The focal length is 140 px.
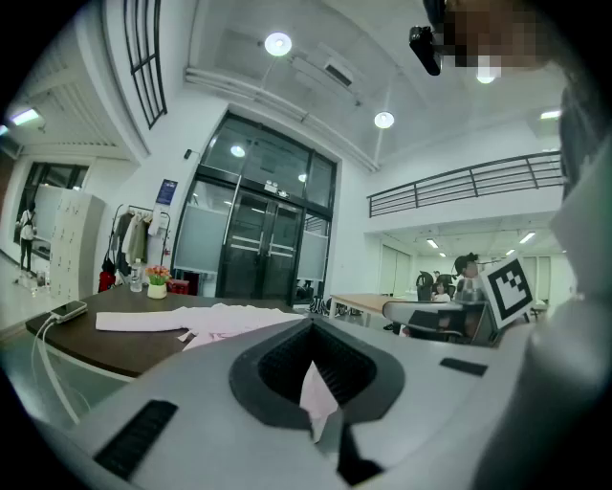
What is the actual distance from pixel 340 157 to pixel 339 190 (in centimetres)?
116.7

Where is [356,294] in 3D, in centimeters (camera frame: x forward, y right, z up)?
(203.0, 68.9, -71.3)

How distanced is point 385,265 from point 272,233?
4.376 meters

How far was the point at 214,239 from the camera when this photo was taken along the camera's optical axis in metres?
2.535

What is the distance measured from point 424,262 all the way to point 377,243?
3.560 metres

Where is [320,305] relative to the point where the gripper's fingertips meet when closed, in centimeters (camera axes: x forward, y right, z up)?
(310.0, 25.2, -133.1)

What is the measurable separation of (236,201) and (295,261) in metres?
1.855

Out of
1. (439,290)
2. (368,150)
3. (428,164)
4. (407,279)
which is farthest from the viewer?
(407,279)

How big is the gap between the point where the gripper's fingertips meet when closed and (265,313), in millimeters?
808

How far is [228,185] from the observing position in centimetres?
264.3

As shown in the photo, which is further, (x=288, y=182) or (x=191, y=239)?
(x=288, y=182)

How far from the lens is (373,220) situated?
163.56 inches

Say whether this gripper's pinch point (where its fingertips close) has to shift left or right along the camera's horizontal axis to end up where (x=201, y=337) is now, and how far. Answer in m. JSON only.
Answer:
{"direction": "left", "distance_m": 0.382}

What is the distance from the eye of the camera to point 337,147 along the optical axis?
12.874ft

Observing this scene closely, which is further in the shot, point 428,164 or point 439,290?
point 428,164

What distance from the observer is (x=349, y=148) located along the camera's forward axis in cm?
386.3

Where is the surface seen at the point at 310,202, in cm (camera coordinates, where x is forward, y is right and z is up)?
(362.8, 1.9, 112.5)

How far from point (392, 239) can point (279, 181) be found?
4591mm

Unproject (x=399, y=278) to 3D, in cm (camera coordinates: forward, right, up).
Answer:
(578.7, 399.4, -146.7)

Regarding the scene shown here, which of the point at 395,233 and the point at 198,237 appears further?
the point at 395,233

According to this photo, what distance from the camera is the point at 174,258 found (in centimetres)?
209.9

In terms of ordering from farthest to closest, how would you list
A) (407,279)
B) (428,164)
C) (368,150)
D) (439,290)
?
(407,279), (368,150), (428,164), (439,290)

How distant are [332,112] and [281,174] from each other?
226.6 cm

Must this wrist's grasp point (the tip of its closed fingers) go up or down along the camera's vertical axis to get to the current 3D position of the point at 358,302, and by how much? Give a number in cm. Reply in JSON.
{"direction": "down", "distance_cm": 56.0}

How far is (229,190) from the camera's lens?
8.835ft

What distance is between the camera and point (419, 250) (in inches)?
227.10

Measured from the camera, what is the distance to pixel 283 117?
9.873 ft
